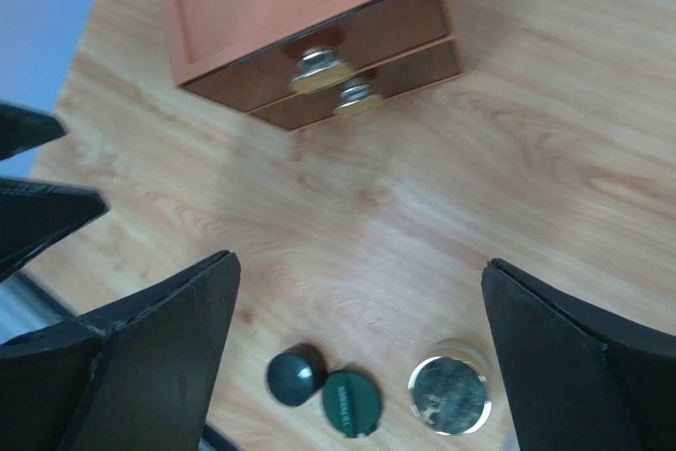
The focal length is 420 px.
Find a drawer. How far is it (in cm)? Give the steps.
Location: (401, 20)
Edges: (202, 96), (444, 4)
Span in the image = √((444 − 202)² + (96 − 4)²) = 259 px
True span ≈ 15.9 cm
Depth = focal length × true span ÷ span in the image = 420 × 15.9 ÷ 259 = 25.8 cm
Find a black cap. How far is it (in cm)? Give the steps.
Location: (297, 371)
Edges: (272, 393), (321, 354)
Span in the image = √((321 − 272)² + (393 − 354)²) = 63 px
True span ≈ 5.1 cm
Depth = focal length × true span ÷ span in the image = 420 × 5.1 ÷ 63 = 34.0 cm
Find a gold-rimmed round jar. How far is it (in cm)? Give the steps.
Location: (447, 380)
Edges: (408, 391), (487, 385)
Span in the image = √((487 − 408)² + (391 − 385)²) = 79 px
True span ≈ 5.5 cm
Depth = focal length × true span ÷ span in the image = 420 × 5.5 ÷ 79 = 29.2 cm
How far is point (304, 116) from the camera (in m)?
0.356
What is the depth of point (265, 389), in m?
0.391
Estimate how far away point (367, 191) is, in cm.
36.4
